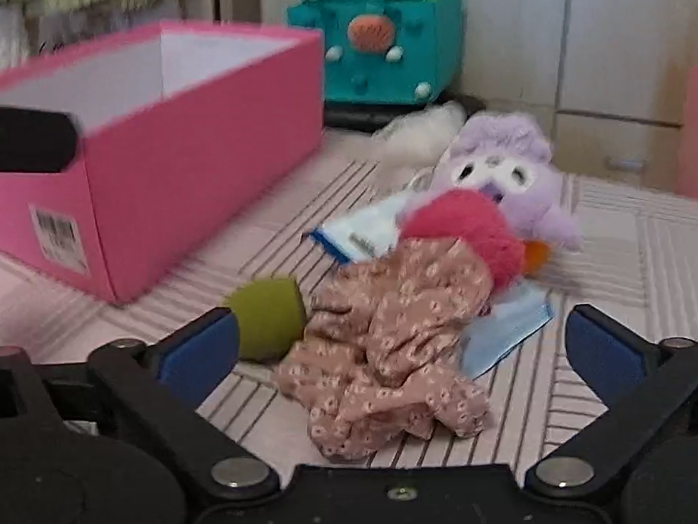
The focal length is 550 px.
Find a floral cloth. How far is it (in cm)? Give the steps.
Location: (392, 328)
Endpoints: (276, 372), (461, 333)
Apparent size = sqrt((461 - 276)^2 + (372 - 333)^2) = 189 px
Real size ≈ 8.5 cm
Distance = focal length * real size / apparent size = 550 * 8.5 / 189 = 24.7 cm
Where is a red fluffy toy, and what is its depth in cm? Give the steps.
Location: (466, 232)
Endpoints: (423, 205), (526, 267)
Apparent size = sqrt((526 - 423)^2 + (267 - 205)^2) = 120 px
Real size ≈ 6.3 cm
Distance = focal length * real size / apparent size = 550 * 6.3 / 120 = 28.9 cm
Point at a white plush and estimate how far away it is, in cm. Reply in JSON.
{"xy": [422, 128], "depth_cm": 42.4}
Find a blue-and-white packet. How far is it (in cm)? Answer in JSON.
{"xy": [363, 235], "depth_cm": 31.2}
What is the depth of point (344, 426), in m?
0.199
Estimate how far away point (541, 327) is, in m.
0.303
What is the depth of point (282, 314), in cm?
25.9
